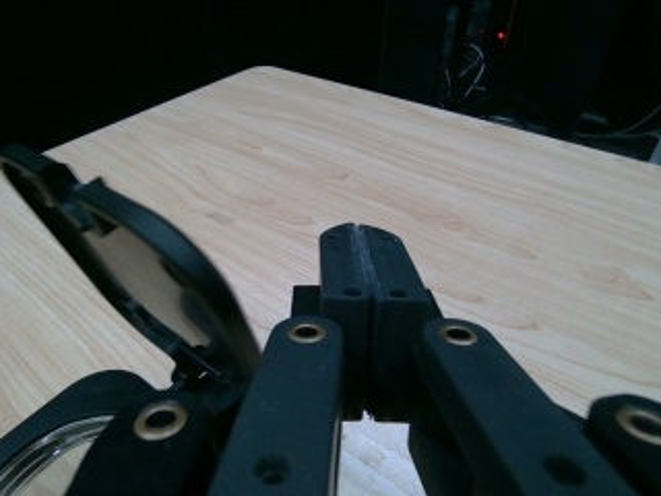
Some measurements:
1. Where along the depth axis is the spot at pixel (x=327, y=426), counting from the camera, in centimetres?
Somewhere near 5.4 cm.
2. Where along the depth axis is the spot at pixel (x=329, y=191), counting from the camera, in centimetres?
Somewhere near 37.2 cm.
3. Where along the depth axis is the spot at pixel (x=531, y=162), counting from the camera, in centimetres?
Somewhere near 40.0 cm.
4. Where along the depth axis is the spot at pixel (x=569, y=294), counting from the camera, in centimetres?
Somewhere near 27.8 cm.
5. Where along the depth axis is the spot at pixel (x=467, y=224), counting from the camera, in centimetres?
Somewhere near 33.4 cm.
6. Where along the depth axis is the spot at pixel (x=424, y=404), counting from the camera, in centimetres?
Somewhere near 7.5 cm.
